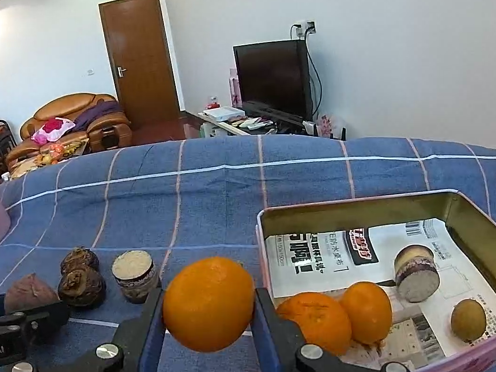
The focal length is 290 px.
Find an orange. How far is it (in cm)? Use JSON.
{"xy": [209, 301], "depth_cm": 10.0}
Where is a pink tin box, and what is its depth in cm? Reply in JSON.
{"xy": [337, 216], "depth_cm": 22.3}
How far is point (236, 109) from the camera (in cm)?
208.0
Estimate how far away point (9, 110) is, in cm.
324.1
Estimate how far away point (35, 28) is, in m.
2.881
